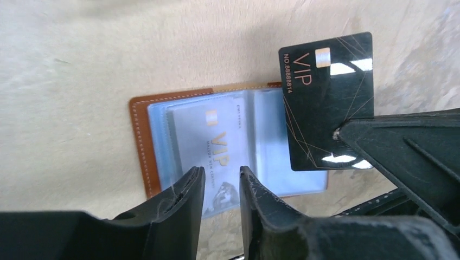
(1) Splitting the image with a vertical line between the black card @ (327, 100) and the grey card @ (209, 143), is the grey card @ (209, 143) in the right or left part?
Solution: Left
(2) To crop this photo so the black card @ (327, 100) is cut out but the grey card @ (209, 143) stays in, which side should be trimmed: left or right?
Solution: Right
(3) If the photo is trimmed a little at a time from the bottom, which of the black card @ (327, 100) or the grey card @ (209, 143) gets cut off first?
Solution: The grey card
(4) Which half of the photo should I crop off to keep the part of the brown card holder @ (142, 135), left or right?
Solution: Right
